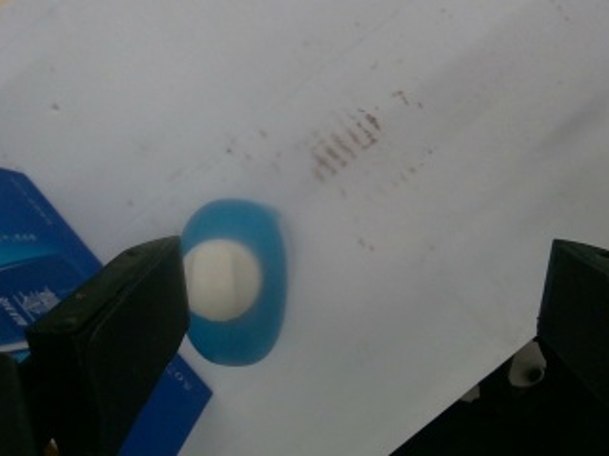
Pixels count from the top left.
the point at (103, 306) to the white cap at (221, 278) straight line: 9.1 cm
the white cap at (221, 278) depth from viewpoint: 16.1 cm
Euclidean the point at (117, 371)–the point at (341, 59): 33.7 cm
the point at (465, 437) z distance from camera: 45.6 cm
